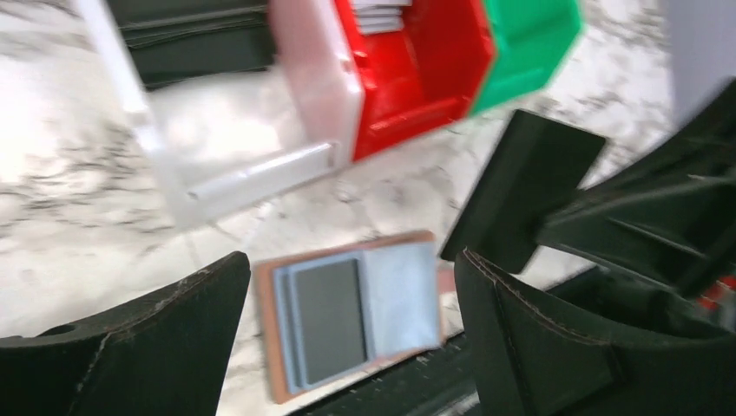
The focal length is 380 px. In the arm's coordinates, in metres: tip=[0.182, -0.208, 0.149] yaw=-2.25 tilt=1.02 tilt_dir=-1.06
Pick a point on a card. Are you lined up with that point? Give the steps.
Card: pixel (520, 186)
Spot straight below the gripper: (258, 246)
Error right in the picture ≈ 0.082 m
Error up in the picture ≈ 0.032 m
Picture right, in the arm's axes = (cos(yaw), sin(yaw)) = (cos(-2.25), sin(-2.25)) = (-0.628, -0.778)
Picture up, in the arm's axes = (-sin(yaw), cos(yaw)) = (0.778, -0.628)
Move = error right × picture right + error up × picture up = 0.082 × (-0.628, -0.778) + 0.032 × (0.778, -0.628) = (-0.027, -0.084) m
Target = tip + move = (0.182, -0.208) + (-0.027, -0.084) = (0.155, -0.292) m
Distance to move = √((-0.027)² + (-0.084)²) = 0.088 m
Lined up (within 0.02 m)? 0.088 ≥ 0.02, so no
